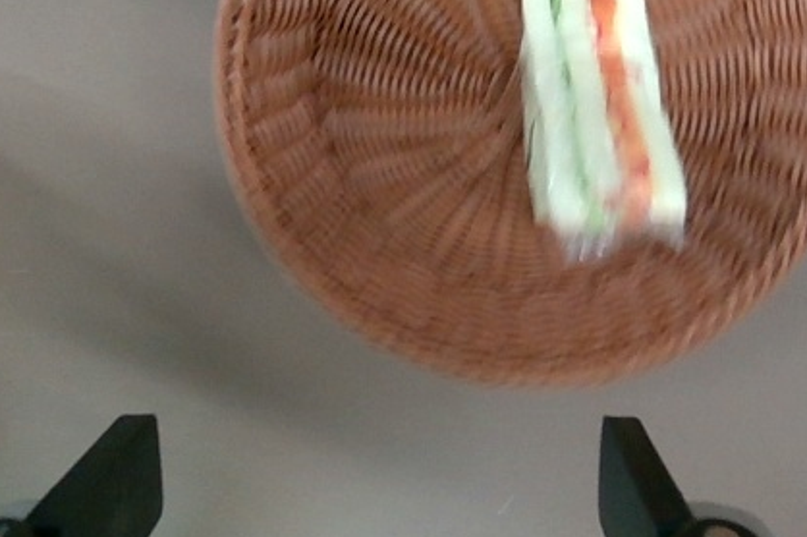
Where does the basket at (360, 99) sit laterally compared with the fingertips in meters? Digits only. Use signs: + is right.
-0.029
What depth would a depth sensor at the camera report for the basket in meters? Digits only.
0.395
How much left-right adjustment before the fingers are lined up with the sandwich in meters? Digits only. Use signs: + is right.
+0.076
fingertips to the sandwich, forward component along the gripper's axis only in meters? Digits only.
0.144
